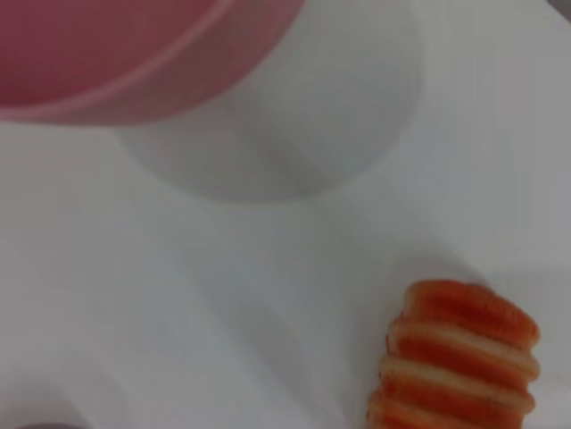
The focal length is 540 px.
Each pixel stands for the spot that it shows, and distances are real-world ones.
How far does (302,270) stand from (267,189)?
1.58 inches

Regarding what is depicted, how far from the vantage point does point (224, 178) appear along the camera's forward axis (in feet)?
0.80

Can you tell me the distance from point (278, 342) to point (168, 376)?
1.83 inches

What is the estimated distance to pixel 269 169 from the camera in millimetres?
246

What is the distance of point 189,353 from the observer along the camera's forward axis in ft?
0.73

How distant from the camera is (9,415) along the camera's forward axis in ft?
0.69

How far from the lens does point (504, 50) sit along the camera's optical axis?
0.27 meters

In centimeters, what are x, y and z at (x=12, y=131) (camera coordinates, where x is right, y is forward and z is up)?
(-12.5, 24.4, 3.8)

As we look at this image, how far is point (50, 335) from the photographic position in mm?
221

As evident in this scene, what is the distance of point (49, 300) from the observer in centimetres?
22.5

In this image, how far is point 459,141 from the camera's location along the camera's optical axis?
25.5cm

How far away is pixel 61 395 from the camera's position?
0.21m

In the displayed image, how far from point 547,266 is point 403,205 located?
0.07m

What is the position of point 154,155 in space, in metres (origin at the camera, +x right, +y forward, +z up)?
(-0.062, 0.245, 0.027)

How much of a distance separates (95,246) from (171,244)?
0.03 metres

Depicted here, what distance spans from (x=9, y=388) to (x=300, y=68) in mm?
187

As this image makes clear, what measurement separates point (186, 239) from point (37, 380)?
0.08 metres

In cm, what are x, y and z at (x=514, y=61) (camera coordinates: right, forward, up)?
(11.0, 26.9, 7.6)
